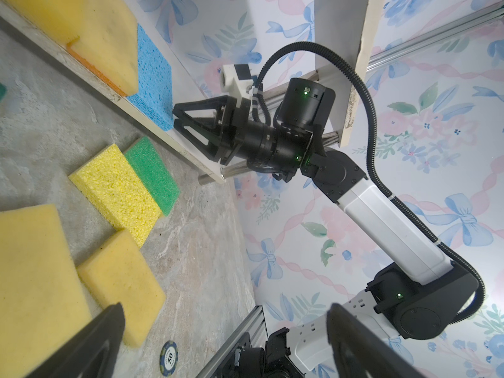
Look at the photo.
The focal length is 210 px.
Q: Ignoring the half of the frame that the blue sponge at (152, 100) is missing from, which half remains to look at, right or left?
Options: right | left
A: left
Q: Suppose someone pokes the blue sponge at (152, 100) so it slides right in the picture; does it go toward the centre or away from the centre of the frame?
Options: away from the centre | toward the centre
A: toward the centre
